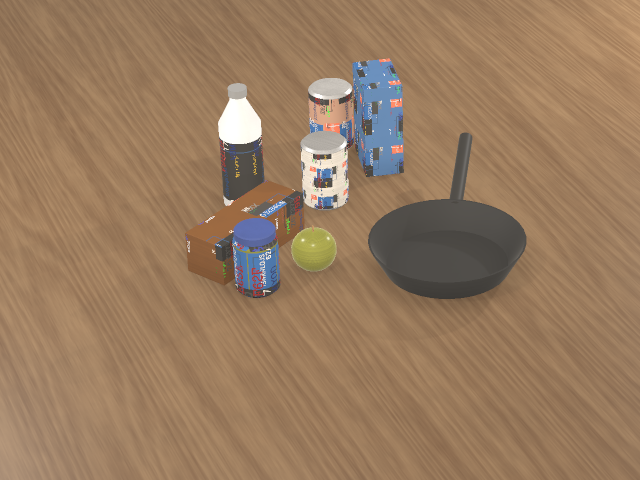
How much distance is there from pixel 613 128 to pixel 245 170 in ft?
2.180

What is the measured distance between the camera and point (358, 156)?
3.209m

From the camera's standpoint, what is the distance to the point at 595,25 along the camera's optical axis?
360.9 centimetres

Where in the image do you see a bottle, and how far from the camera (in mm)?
(240, 145), 3012 mm

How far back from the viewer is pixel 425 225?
2989 mm

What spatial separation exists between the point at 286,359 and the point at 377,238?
302 millimetres

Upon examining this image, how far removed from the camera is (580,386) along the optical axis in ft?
8.650

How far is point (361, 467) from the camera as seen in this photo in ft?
8.213

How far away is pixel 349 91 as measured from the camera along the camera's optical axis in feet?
10.441

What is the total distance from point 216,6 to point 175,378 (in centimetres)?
124.3

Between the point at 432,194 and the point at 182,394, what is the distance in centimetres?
64.6

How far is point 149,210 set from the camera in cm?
308.7

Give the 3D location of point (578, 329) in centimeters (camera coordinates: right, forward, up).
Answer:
(37.3, 275.4, -12.9)

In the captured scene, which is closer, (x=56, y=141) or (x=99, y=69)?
(x=56, y=141)

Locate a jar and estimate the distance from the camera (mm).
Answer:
(256, 258), 2813 mm

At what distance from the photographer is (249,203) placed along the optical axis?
2957 millimetres

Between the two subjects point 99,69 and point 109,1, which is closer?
point 99,69

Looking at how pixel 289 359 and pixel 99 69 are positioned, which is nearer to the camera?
pixel 289 359

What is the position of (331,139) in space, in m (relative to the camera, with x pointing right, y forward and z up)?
(0.018, 3.038, 0.160)
